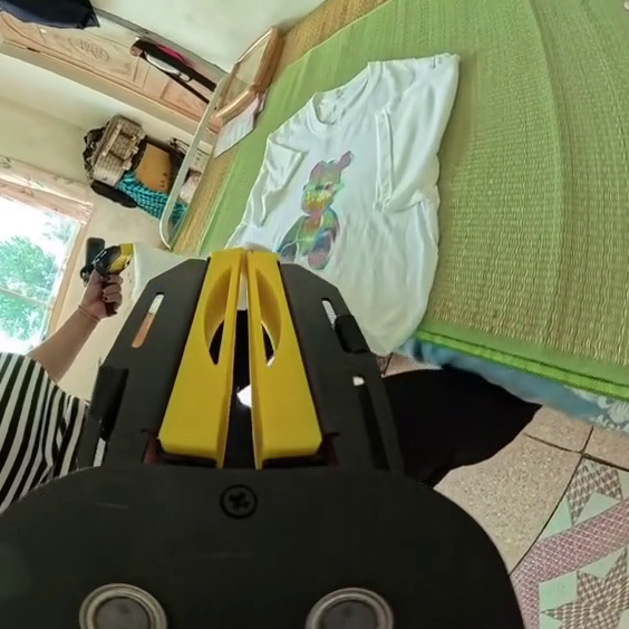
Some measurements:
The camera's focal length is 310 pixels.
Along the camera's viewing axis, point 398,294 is 38.4 cm out.
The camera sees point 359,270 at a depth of 43.8 cm.
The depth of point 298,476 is 5.5 cm.
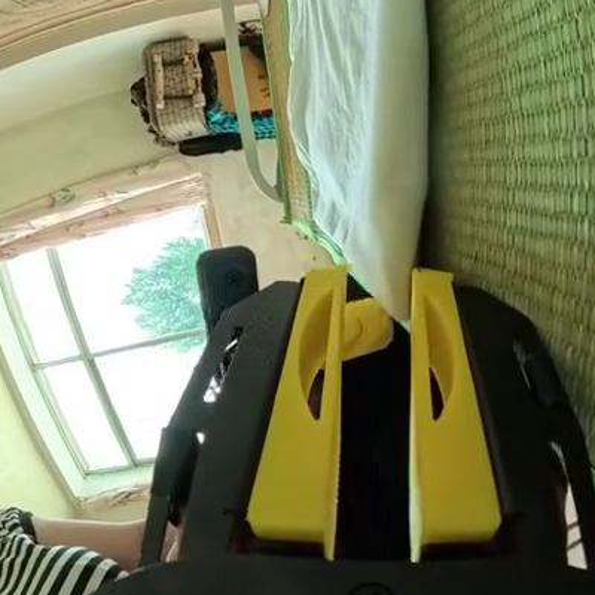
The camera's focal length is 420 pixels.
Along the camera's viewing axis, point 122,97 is 249.1 cm out.
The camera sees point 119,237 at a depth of 294.9 cm.
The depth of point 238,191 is 276.9 cm.
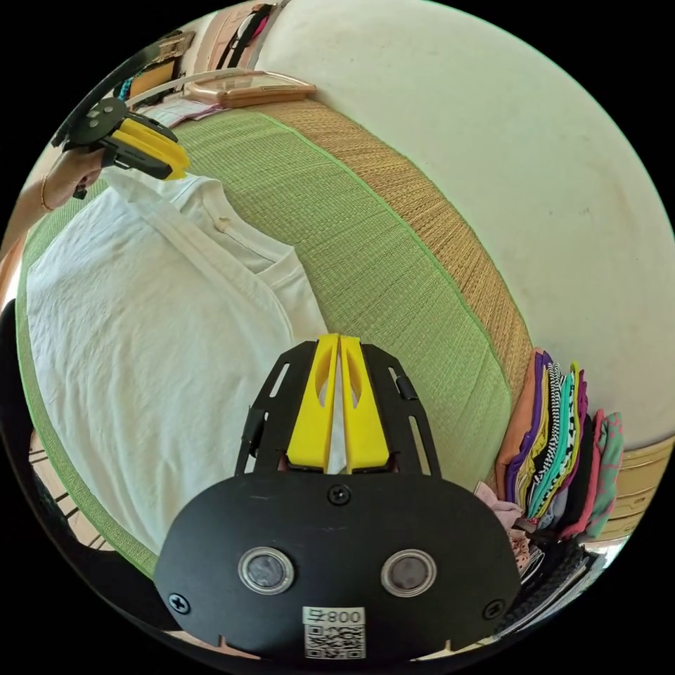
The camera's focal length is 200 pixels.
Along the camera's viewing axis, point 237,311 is 18.4 cm out.
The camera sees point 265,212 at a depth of 22.0 cm.
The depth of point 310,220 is 24.0 cm.
